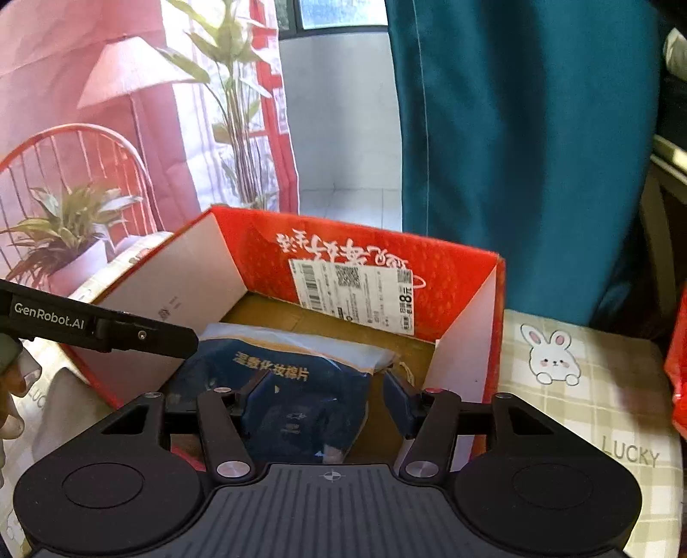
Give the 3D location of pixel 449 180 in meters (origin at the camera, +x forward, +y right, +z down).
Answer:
(0.322, 0.133, -0.134)

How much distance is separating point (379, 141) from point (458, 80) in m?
1.636

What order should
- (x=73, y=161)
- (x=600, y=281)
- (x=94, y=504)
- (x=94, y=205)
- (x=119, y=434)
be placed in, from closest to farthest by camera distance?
(x=94, y=504), (x=119, y=434), (x=600, y=281), (x=73, y=161), (x=94, y=205)

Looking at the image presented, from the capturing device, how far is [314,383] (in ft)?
0.695

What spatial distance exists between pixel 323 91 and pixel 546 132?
5.593ft

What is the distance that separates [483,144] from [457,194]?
0.070m

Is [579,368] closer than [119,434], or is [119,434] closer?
[119,434]

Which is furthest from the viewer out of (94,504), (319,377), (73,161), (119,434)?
(73,161)

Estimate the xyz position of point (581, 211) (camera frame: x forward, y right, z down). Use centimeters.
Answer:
(24.1, 25.4, -9.0)

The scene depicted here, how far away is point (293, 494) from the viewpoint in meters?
0.049

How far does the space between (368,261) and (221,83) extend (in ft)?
2.176

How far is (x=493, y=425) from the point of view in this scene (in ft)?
0.229

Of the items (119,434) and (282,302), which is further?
(282,302)

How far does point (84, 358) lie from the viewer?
7.51 inches

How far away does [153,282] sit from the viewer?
278 millimetres

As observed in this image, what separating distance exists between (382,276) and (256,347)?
5.04 inches

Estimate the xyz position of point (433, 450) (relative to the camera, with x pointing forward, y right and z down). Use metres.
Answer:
(0.062, 0.022, 0.033)

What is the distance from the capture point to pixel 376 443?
0.758ft

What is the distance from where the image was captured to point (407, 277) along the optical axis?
0.275 meters

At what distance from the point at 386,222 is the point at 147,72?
1313 mm

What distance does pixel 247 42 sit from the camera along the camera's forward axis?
0.615m

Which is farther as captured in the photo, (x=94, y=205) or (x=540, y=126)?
(x=94, y=205)

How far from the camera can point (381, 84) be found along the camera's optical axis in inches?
57.90
